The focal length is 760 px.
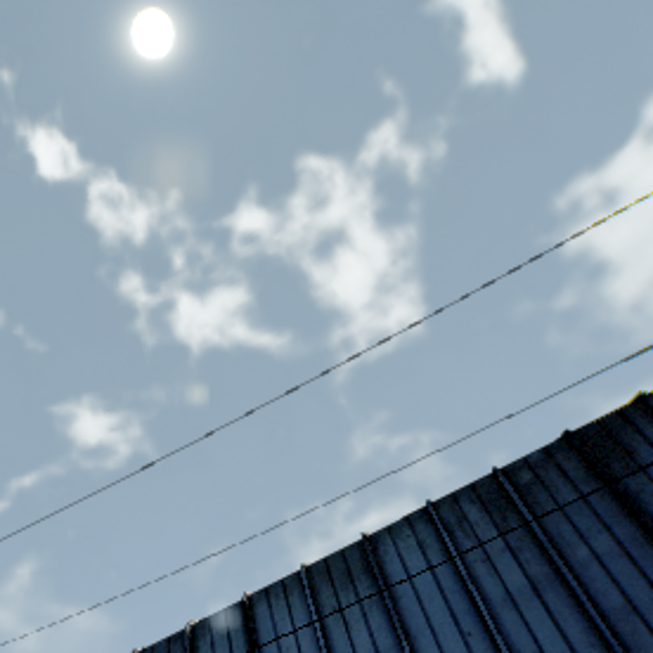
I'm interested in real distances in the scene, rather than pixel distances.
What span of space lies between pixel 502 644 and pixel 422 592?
1.97 meters

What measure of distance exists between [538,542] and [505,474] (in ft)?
6.15

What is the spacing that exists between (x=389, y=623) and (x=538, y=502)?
348 cm

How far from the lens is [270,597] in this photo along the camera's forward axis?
49.3ft

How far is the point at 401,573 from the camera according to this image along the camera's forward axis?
46.2 ft

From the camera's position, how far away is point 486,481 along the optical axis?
49.5 feet

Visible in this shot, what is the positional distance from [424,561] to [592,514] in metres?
2.97

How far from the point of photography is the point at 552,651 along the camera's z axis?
38.1 feet

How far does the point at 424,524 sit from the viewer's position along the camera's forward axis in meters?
14.9

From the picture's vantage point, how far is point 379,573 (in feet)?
46.5

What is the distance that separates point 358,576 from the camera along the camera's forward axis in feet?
47.5

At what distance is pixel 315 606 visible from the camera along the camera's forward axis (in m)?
14.3

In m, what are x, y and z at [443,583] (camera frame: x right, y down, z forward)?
(2.11, 4.70, 13.51)

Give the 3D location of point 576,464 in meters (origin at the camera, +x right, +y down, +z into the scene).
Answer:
(4.48, 2.68, 14.48)

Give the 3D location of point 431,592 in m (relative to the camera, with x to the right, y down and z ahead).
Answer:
(1.90, 4.87, 13.45)

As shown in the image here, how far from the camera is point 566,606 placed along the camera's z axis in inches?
479
